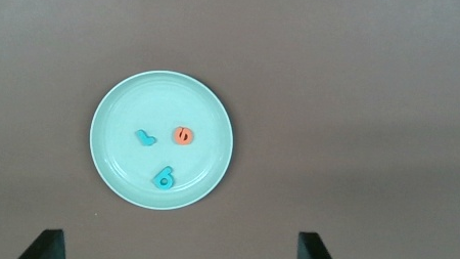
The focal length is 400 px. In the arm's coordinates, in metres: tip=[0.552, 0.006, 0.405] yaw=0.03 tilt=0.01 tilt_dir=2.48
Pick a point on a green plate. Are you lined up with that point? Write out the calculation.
Green plate: at (200, 106)
Going straight down, the gripper lands at: (203, 108)
Gap right in the image ≈ -0.004 m
Gap up in the image ≈ 0.002 m
Image right, in the arm's axes = (cos(yaw), sin(yaw)) = (cos(0.03), sin(0.03)) = (1.000, 0.030)
Image up, in the arm's axes = (-sin(yaw), cos(yaw)) = (-0.030, 1.000)
Move = gap right × image right + gap up × image up = -0.004 × (1.000, 0.030) + 0.002 × (-0.030, 1.000) = (-0.004, 0.002) m
New position = tip + move = (0.552, 0.006) + (-0.004, 0.002) = (0.548, 0.008) m
Distance to move = √((-0.004)² + 0.002²) = 0.004 m
Lined up (within 0.02 m)? 0.004 < 0.02, so yes
